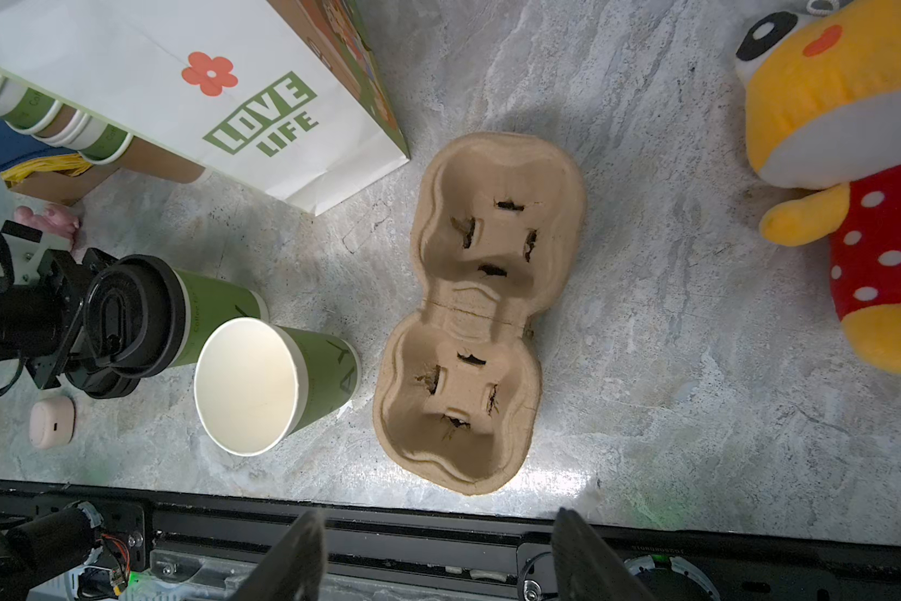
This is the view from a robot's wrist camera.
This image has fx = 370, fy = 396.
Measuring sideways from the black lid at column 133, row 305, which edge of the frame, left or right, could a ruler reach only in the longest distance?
Right.
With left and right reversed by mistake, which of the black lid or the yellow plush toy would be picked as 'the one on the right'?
The black lid.
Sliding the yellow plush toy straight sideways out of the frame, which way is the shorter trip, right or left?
Right.
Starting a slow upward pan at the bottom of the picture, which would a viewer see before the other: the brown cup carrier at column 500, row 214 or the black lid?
The black lid.
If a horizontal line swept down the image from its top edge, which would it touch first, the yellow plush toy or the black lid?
The yellow plush toy.
